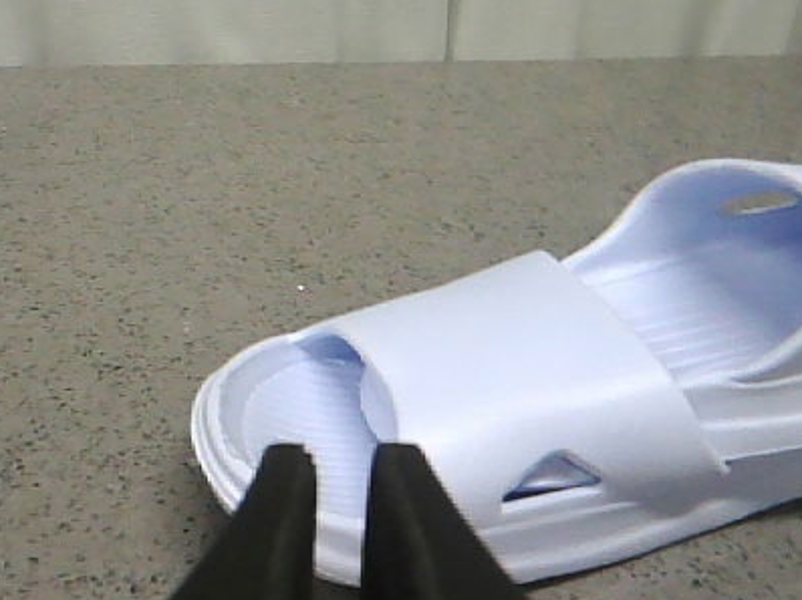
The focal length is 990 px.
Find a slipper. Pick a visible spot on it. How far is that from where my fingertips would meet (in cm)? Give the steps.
Where the fingertips would meet: at (342, 514), depth: about 11.6 cm
Slipper: at (583, 381), depth: about 26.5 cm
Forward = object depth - fingertip depth = 26.5 - 11.6 = 14.9 cm
Right of the fingertips: about 6.4 cm
Down from the fingertips: about 0.7 cm
Total distance = sqrt(forward^2 + right^2 + down^2) = sqrt(14.9^2 + 6.4^2 + 0.7^2) = 16.2 cm
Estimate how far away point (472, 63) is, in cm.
64.0
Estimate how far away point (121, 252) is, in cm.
40.5
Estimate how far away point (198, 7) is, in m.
0.578
